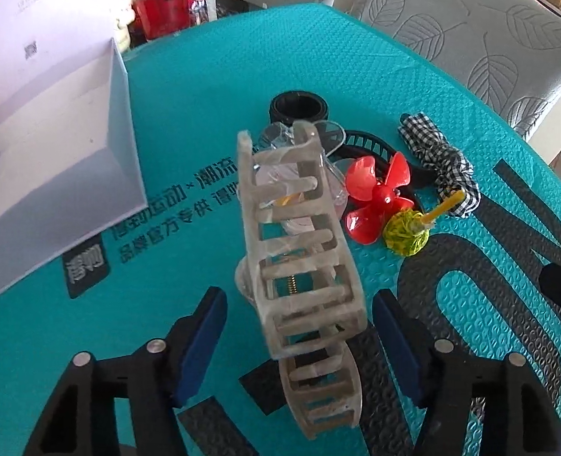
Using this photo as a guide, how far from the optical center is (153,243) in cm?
15.0

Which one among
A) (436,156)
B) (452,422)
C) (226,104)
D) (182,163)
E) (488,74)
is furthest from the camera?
(488,74)

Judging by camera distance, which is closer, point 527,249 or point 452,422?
point 452,422

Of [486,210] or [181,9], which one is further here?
[181,9]

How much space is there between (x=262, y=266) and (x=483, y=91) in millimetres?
443

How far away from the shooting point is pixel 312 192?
0.09 m

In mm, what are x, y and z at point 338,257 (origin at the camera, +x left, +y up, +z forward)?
(-19, -10, 88)

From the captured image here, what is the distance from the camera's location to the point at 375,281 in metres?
0.14

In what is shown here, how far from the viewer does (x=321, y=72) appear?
23.5cm

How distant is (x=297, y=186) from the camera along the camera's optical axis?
8.6 centimetres

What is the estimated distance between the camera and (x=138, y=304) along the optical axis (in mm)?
132

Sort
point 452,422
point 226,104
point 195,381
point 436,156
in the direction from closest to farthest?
point 452,422, point 195,381, point 436,156, point 226,104

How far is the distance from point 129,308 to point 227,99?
18.0 centimetres

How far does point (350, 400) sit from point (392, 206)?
0.331 feet

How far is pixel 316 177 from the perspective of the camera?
0.09 m

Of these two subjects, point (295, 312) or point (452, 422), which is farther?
point (295, 312)

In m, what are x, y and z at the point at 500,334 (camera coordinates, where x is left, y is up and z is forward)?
(-0.134, -0.068, 0.117)

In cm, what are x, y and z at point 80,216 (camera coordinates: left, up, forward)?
(12.4, 0.6, 13.6)

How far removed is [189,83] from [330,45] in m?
0.17

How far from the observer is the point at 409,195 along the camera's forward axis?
14.5cm

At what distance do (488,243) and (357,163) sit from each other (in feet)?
0.38

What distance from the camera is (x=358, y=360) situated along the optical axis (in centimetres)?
11.9

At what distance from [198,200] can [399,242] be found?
4.74 inches
